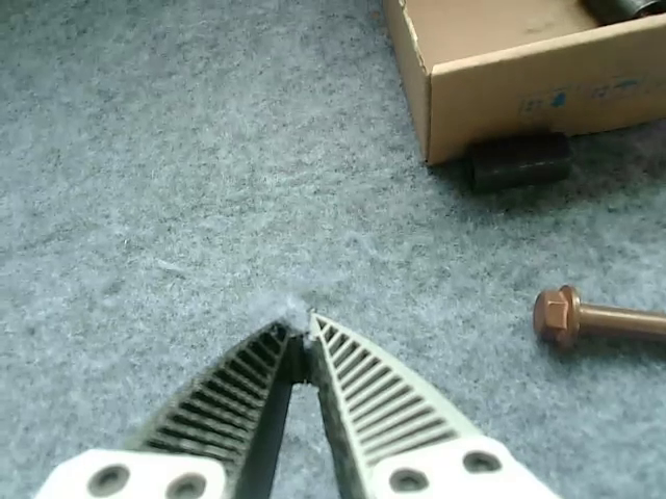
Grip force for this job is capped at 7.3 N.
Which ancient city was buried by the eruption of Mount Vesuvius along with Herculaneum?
Pompeii was buried by that eruption in AD 79.

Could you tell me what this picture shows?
A gripper with ribbed fingers points over a grey felt-like surface, with a copper-coloured bolt, a black cylinder and a cardboard box off to the right.

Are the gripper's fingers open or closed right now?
The gripper looks closed, with its fingertips together.

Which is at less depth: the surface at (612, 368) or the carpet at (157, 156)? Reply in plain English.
In the comparison between the surface at (612, 368) and the carpet at (157, 156), the closer to the camera is the surface at (612, 368).

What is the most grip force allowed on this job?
7.3 N

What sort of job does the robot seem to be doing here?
Possibly sorting or boxing small parts

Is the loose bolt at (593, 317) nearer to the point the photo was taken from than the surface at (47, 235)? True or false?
True

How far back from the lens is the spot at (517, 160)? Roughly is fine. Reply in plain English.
Seen from the camera, the spot at (517, 160) lies at a depth of 0.17 m.

